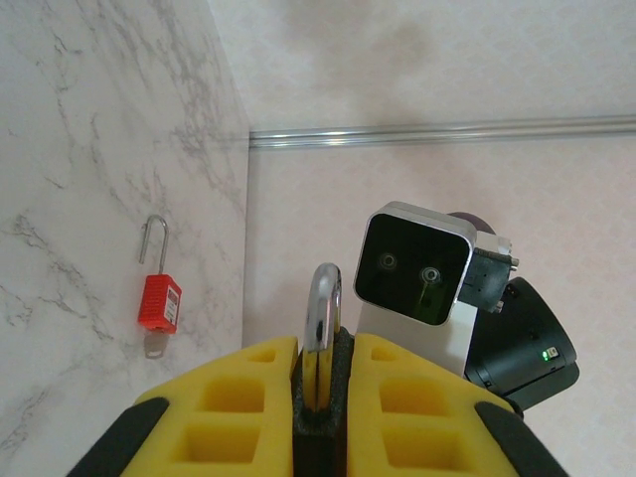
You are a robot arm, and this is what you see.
does pixel (513, 58) sit closer to the lens than pixel (393, 377) does
Format: JSON
=> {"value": false}
Judging from the image, how far is the red padlock at (160, 301) from pixel (535, 293) (mm)? Format: JSON
=> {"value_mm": 292}
In this image, which is closer: pixel (535, 293) or the red padlock at (160, 301)? Format: JSON
=> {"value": "pixel (535, 293)"}
Give me the depth of pixel (279, 163). I need it in mm. Format: JSON
=> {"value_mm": 907}
